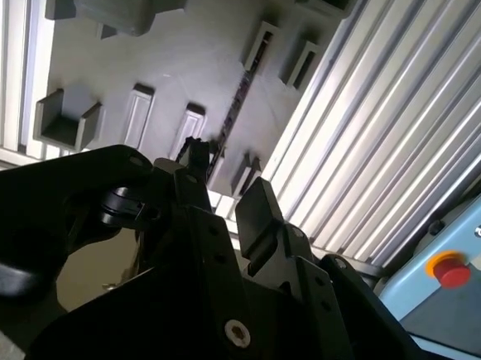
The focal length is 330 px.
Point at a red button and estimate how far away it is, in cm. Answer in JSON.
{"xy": [450, 271], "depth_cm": 31.0}
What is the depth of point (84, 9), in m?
0.128
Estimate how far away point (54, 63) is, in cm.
26.9
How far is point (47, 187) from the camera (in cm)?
8.0
